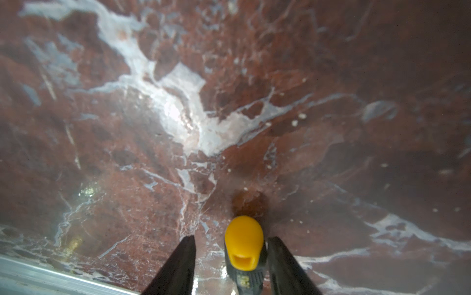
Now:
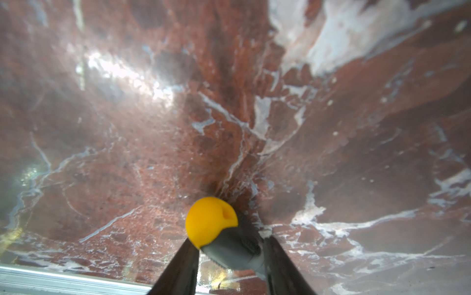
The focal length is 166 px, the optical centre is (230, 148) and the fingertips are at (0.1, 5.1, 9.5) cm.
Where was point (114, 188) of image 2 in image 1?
[110, 222]
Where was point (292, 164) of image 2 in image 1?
[225, 209]
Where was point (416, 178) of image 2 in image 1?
[343, 220]
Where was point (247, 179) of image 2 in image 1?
[196, 218]
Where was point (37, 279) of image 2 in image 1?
[78, 283]
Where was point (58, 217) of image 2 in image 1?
[82, 240]
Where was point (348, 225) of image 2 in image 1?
[305, 259]
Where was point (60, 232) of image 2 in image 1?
[85, 250]
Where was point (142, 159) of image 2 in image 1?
[122, 205]
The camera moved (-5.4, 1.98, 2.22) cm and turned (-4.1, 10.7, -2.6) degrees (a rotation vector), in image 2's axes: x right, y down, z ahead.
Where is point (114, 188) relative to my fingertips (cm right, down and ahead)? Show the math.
In image 1: (110, 222)
Lens distortion: small
With the camera's turn undone = (110, 222) rotated by (4.1, -10.7, 2.6) degrees = (56, 213)
Disparity in x = 56 − 114 = -58 px
Pixels from centre = 56 − 230 = -174 px
Depth = (focal length × move right − pixels from centre × move ahead) / disparity = (166 × (-5.4) − (-174) × 2.22) / (-58) = (-896.4 − (-386.28)) / (-58) = -510.12 / (-58) = 8.8 cm
Right of the camera = (x − centre x) × depth / focal length = (114 − 230) × 8.8 / 166 = -6.1 cm
Down from the camera = (y − centre y) × depth / focal length = (188 − 148) × 8.8 / 166 = 2.1 cm
From the fingertips = (right, down, depth) − fingertips = (-6.1, 2.1, 8.8) − (0.1, 5.1, 9.5) = (-6.2, -3.0, -0.7) cm
Would the fingertips close on that exact spot? no
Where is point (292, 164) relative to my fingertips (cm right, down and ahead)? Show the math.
In image 1: (225, 209)
Lens distortion: small
With the camera's turn undone = (225, 209) rotated by (4.1, -10.7, 2.6) degrees = (191, 196)
Disparity in x = 191 − 292 = -101 px
Pixels from centre = 191 − 230 = -39 px
Depth = (focal length × move right − pixels from centre × move ahead) / disparity = (166 × (-5.4) − (-39) × 2.22) / (-101) = (-896.4 − (-86.58)) / (-101) = -809.82 / (-101) = 8.0 cm
Right of the camera = (x − centre x) × depth / focal length = (292 − 230) × 8.0 / 166 = 3.0 cm
Down from the camera = (y − centre y) × depth / focal length = (164 − 148) × 8.0 / 166 = 0.8 cm
From the fingertips = (right, down, depth) − fingertips = (3.0, 0.8, 8.0) − (0.1, 5.1, 9.5) = (2.9, -4.3, -1.5) cm
Would the fingertips close on that exact spot? no
